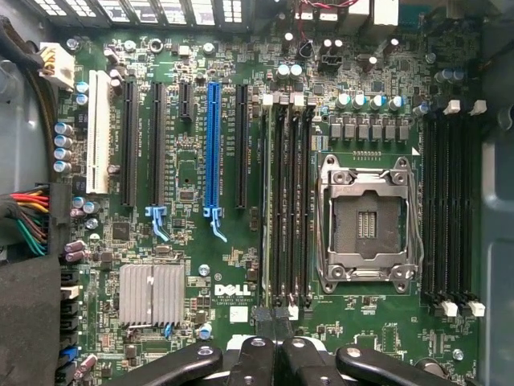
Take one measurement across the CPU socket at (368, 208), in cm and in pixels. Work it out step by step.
Real span ≈ 8.4 cm
Edges: (368, 169), (369, 281)
Span in the image = sqrt((369 - 368)^2 + (281 - 169)^2) = 112 px
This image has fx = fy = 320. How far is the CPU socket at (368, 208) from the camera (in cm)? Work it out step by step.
Distance = focal length * real span / span in the image = 320 * 8.4 / 112 = 24.0 cm
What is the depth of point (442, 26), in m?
0.235
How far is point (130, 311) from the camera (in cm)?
22.5
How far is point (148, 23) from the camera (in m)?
0.231
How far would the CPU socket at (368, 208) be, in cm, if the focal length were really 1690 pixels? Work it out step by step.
Distance = focal length * real span / span in the image = 1690 * 8.4 / 112 = 126.8 cm
